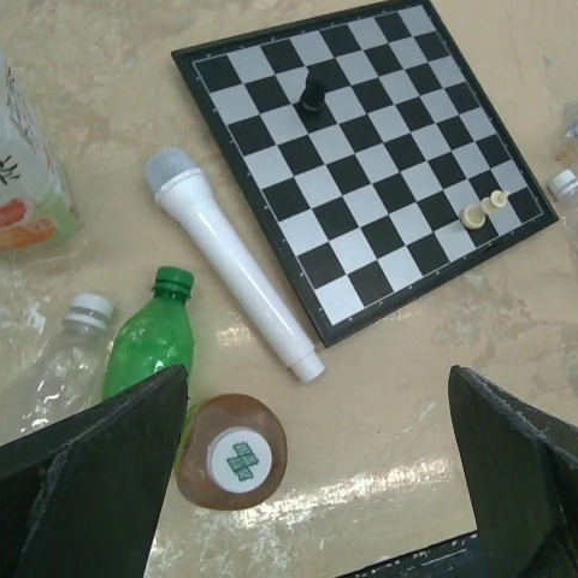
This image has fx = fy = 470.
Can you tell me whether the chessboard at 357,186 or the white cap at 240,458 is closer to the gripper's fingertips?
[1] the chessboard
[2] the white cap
[2]
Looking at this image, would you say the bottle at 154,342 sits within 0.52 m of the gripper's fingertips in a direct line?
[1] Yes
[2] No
[1]
